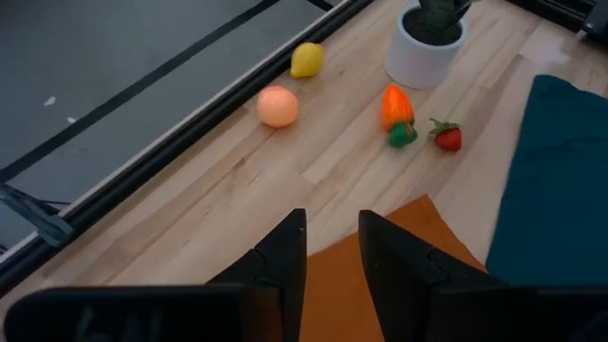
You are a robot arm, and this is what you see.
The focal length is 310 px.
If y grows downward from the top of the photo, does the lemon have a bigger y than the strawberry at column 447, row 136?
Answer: no
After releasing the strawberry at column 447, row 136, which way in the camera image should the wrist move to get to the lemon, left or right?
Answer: left
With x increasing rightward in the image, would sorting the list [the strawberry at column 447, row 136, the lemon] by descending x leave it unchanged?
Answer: yes
